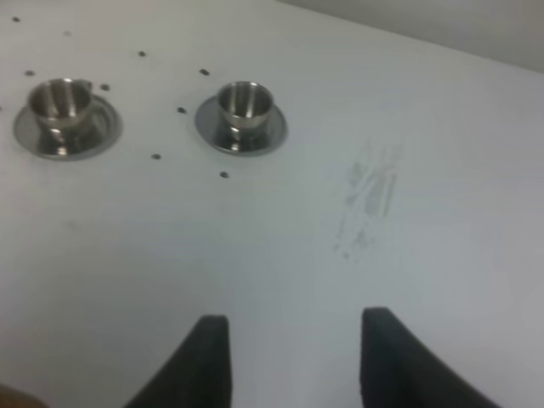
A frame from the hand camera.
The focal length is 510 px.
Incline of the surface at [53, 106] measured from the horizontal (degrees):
38 deg
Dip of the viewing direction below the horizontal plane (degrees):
48 deg
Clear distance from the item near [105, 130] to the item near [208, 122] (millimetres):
73mm
